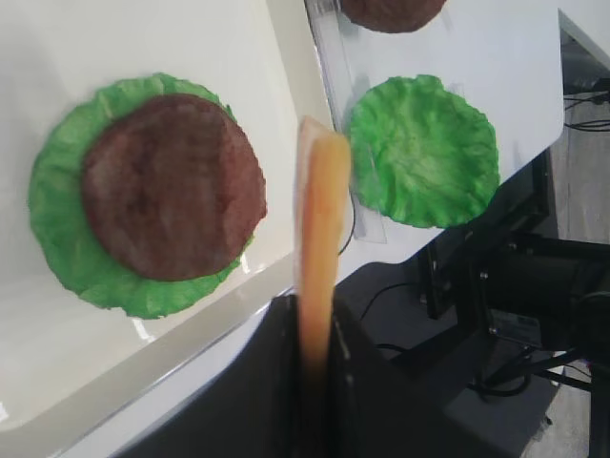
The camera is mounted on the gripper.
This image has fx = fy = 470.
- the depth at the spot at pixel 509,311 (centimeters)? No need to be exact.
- About 49 cm.
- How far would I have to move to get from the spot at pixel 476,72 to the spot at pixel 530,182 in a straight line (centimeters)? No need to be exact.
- About 182 cm.
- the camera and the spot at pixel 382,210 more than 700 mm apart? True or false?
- False.
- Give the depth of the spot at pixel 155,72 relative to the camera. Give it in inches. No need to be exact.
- About 10 in.
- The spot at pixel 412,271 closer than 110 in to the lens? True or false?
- True.
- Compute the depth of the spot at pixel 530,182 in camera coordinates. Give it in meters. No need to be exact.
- About 2.09 m.
